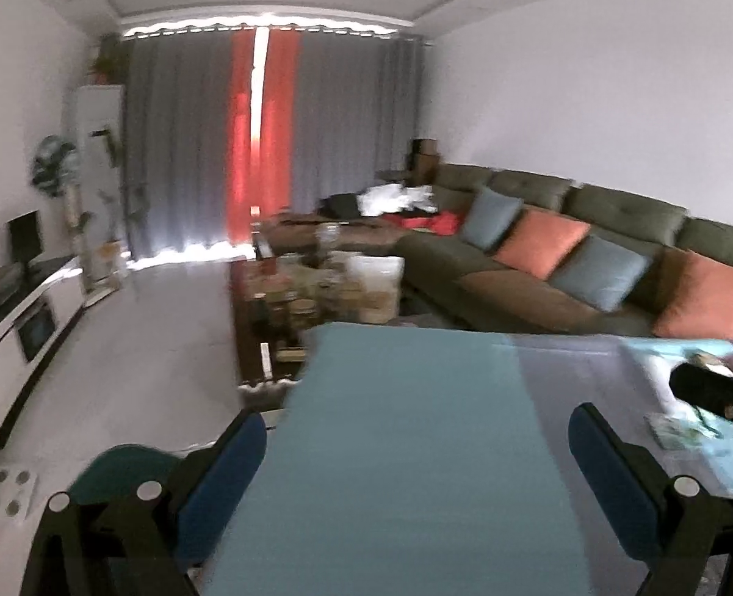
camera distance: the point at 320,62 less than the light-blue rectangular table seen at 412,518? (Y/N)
N

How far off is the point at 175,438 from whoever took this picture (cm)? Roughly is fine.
125cm

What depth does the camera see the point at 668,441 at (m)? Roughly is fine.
0.26m

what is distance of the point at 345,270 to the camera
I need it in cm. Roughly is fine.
141cm

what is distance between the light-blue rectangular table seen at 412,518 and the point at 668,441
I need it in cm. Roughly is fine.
27cm

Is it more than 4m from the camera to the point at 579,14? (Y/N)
N

